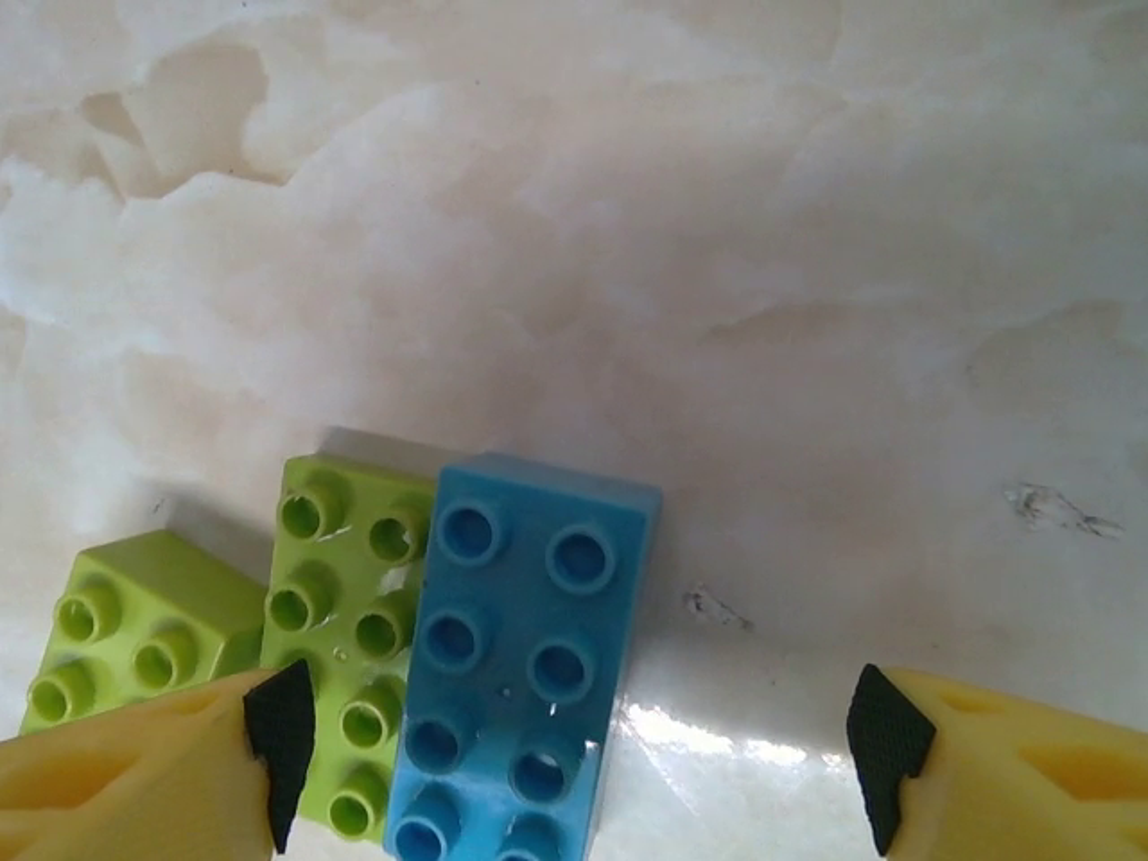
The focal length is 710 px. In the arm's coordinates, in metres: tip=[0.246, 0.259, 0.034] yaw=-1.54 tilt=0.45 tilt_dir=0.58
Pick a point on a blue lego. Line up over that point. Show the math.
Blue lego: pixel (540, 547)
Spot straight below the gripper: (587, 689)
Offset right in the image ≈ -0.006 m
Offset up in the image ≈ 0.019 m
Image right, in the arm's axes = (cos(yaw), sin(yaw)) = (cos(-1.54), sin(-1.54)) = (0.031, -1.000)
Image up, in the arm's axes = (-sin(yaw), cos(yaw)) = (1.000, 0.031)
Move = offset right × image right + offset up × image up = -0.006 × (0.031, -1.000) + 0.019 × (1.000, 0.031) = (0.019, 0.007) m
New position = tip + move = (0.246, 0.259) + (0.019, 0.007) = (0.265, 0.266) m
Length of the move = √(0.019² + 0.007²) = 0.02025 m
Lined up before the move (within 0.02 m)? 0.02025 ≥ 0.02, so no
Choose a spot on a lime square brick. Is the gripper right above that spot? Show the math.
Lime square brick: pixel (156, 617)
Spot straight below the gripper: (587, 689)
Offset right in the image ≈ -0.074 m
Offset up in the image ≈ 0.004 m
Image right, in the arm's axes = (cos(yaw), sin(yaw)) = (cos(-1.54), sin(-1.54)) = (0.031, -1.000)
Image up, in the arm's axes = (-sin(yaw), cos(yaw)) = (1.000, 0.031)
Move = offset right × image right + offset up × image up = -0.074 × (0.031, -1.000) + 0.004 × (1.000, 0.031) = (0.002, 0.074) m
New position = tip + move = (0.246, 0.259) + (0.002, 0.074) = (0.248, 0.333) m
Length of the move = √(0.002² + 0.074²) = 0.074 m
Lined up (within 0.02 m)? 0.074 ≥ 0.02, so no
